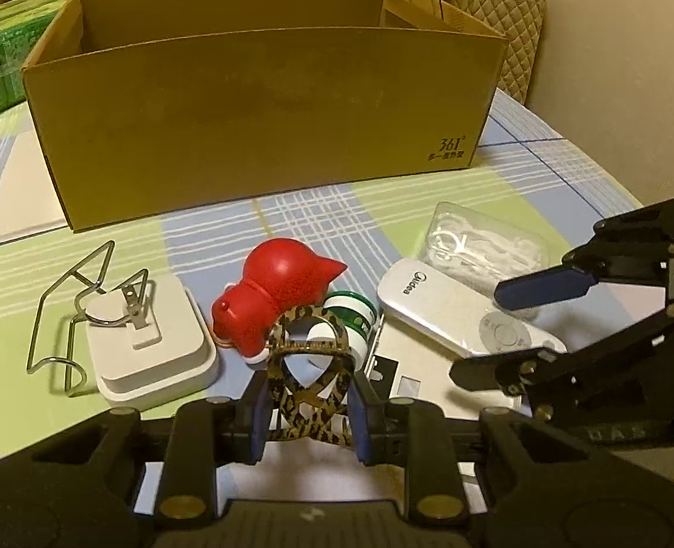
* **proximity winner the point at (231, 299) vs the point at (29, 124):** point at (231, 299)
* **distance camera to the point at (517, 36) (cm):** 80
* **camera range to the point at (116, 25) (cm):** 34
